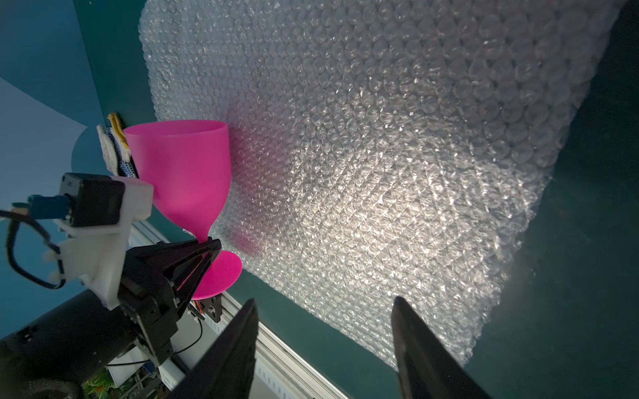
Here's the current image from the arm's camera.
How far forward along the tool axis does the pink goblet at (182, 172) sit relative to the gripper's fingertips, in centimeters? The pink goblet at (182, 172) is 11.0cm ahead.
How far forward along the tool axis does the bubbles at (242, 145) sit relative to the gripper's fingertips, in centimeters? The bubbles at (242, 145) is 17.0cm ahead.
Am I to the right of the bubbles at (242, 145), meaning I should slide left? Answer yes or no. yes
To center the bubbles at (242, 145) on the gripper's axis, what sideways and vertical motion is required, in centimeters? It's 8.2cm left and 2.4cm up.
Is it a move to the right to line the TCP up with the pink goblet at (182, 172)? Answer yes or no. no
